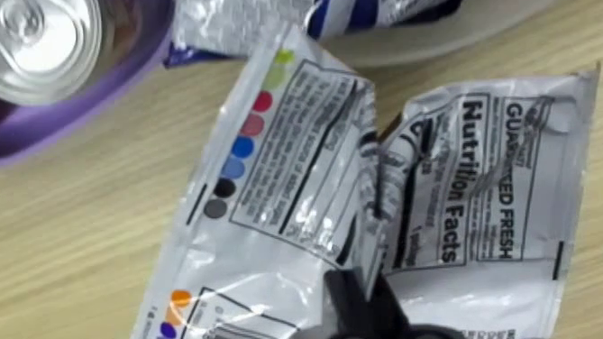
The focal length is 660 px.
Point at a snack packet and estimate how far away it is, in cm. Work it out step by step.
Position in the image: (276, 221)
Edges: (185, 191), (376, 272)
Apparent size = √((376 − 185)² + (272 − 191)²) = 207 px
Actual size ≈ 5.6 cm
Depth = focal length × actual size ÷ apparent size = 660 × 5.6 ÷ 207 = 17.9 cm
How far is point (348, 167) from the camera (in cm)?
16.8
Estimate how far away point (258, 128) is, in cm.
17.4
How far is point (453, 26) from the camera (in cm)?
24.7
